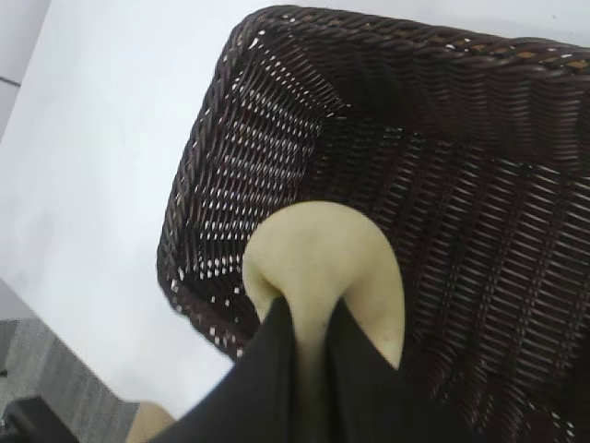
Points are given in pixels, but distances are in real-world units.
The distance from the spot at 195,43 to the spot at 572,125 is 36.0 cm.
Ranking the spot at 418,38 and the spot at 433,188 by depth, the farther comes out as the spot at 433,188.
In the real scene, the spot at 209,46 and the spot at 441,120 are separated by 26.6 cm, point to point.
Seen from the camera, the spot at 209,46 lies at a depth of 46.0 cm.
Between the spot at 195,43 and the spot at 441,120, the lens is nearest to the spot at 441,120.
